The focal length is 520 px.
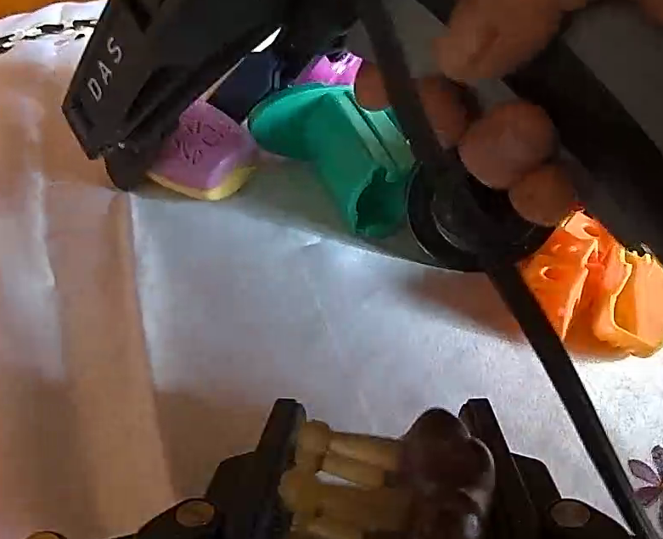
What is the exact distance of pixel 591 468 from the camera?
13.3 centimetres

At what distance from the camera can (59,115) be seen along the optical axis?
0.715ft

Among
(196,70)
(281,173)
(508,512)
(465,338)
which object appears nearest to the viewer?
(508,512)

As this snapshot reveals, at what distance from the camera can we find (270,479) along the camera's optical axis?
85 millimetres

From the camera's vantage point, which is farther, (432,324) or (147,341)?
(432,324)

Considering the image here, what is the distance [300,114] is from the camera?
0.645ft

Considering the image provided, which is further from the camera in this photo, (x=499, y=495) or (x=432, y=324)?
(x=432, y=324)

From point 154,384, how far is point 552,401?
11.8cm

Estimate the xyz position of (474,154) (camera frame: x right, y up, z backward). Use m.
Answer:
(0.030, 0.025, -0.108)

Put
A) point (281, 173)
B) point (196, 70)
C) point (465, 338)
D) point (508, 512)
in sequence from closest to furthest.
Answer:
point (508, 512) → point (196, 70) → point (465, 338) → point (281, 173)

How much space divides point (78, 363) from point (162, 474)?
0.137 ft

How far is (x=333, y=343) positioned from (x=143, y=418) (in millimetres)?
60

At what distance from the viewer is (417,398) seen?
0.14 meters

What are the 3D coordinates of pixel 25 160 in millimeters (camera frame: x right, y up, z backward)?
(-131, 46, -192)

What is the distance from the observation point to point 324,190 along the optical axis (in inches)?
8.14

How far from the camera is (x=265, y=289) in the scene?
0.17 meters

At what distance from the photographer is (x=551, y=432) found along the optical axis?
0.14 meters

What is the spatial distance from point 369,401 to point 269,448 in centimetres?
5.5

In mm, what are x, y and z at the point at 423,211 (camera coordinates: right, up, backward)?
(30, 19, -172)

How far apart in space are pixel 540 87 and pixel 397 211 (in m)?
0.09

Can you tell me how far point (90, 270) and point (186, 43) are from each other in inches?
3.58

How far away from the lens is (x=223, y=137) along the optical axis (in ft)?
0.61

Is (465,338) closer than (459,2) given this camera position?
No
